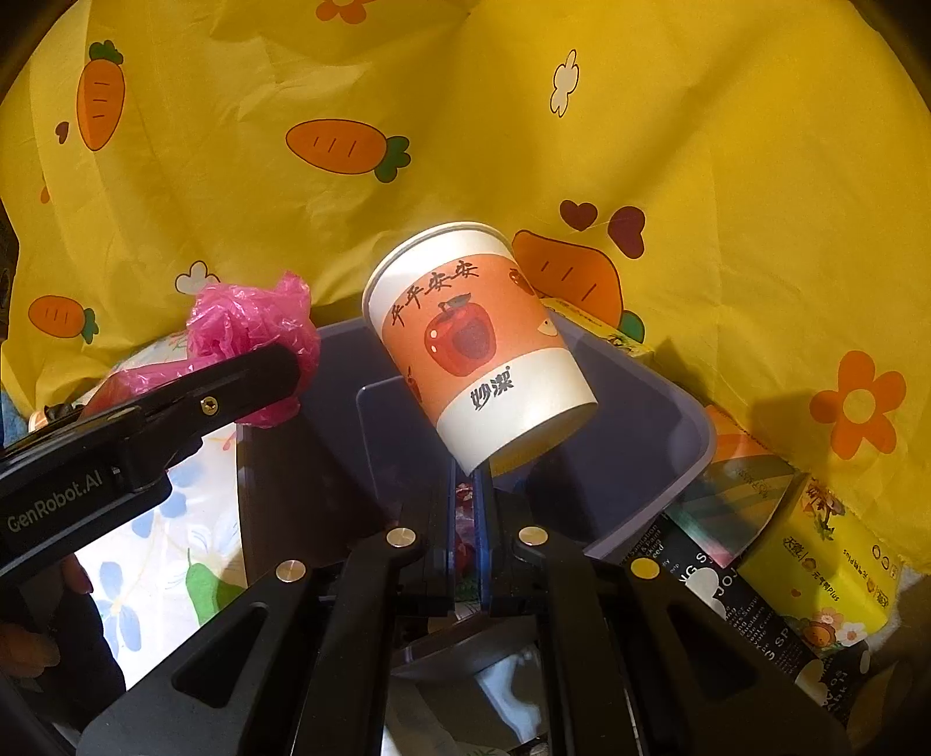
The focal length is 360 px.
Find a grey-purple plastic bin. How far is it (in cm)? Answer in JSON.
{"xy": [606, 481], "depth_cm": 25.3}
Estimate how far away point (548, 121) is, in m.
0.28
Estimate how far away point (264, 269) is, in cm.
41.7
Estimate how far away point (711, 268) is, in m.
0.23
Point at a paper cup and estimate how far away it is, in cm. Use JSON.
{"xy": [470, 337], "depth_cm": 11.1}
